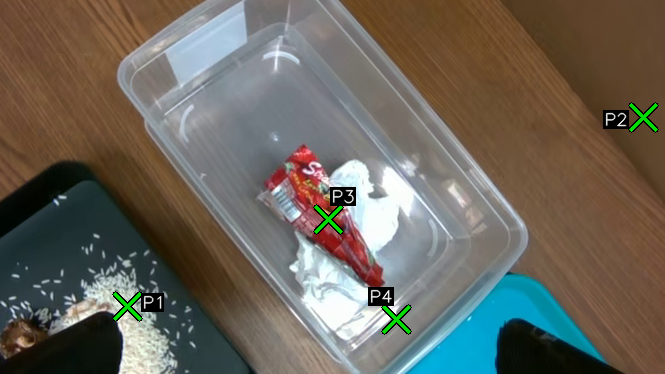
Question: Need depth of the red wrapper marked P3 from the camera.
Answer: around 33.4 centimetres

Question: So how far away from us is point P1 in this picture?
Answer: around 34.9 centimetres

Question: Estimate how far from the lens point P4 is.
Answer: around 40.0 centimetres

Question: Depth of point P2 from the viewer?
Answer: around 45.2 centimetres

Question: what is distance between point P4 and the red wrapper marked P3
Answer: around 14.3 centimetres

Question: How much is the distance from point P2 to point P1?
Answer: around 57.4 centimetres

